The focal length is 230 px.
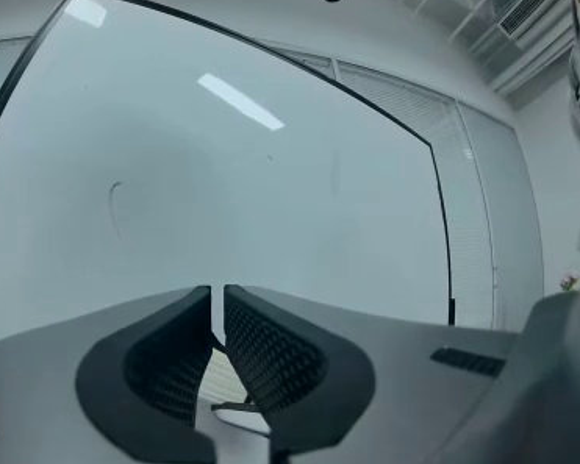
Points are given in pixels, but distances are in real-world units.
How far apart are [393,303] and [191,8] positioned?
167.3cm

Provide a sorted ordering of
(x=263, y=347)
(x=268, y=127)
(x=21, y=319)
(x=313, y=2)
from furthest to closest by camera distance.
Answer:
(x=313, y=2) → (x=268, y=127) → (x=21, y=319) → (x=263, y=347)

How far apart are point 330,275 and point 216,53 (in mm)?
450

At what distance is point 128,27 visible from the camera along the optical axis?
0.226 meters

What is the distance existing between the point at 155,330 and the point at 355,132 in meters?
0.592

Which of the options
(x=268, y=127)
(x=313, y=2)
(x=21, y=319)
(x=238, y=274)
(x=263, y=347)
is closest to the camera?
(x=263, y=347)

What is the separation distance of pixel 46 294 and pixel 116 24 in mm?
418

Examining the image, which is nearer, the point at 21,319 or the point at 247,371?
the point at 247,371

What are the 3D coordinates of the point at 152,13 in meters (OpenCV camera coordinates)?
(-0.219, -0.382, 0.251)

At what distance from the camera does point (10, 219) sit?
0.145 m

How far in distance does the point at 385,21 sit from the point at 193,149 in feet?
6.900

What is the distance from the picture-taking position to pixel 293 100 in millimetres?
432

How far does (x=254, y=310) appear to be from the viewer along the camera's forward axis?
0.095 m

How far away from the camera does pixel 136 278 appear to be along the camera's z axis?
9.45 inches

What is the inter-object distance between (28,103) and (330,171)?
51.5 centimetres

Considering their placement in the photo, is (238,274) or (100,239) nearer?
(100,239)

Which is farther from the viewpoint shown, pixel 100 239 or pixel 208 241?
pixel 208 241

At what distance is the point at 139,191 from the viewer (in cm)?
24.5

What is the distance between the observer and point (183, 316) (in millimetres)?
85

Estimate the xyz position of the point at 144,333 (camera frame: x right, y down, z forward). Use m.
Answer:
(-0.042, 0.034, 0.064)

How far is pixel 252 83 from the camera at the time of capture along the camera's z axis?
373 millimetres

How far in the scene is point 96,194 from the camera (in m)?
0.211

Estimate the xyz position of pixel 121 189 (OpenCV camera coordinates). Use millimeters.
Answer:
(-199, -44, 231)
